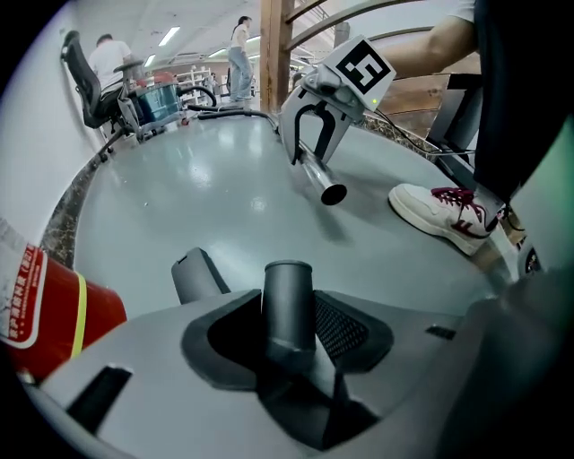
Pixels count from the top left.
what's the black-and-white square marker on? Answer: It's on the white device with the metal tube.
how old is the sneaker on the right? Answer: can't tell from a photo
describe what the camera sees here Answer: A fisheye view of an indoor space with a glossy grey-green surface, a white device carrying a black-and-white marker and a metal tube, a red container at the left, and people in the background.
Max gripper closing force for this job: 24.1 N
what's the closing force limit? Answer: 24.1 N
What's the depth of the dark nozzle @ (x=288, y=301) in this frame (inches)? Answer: 3.5 in
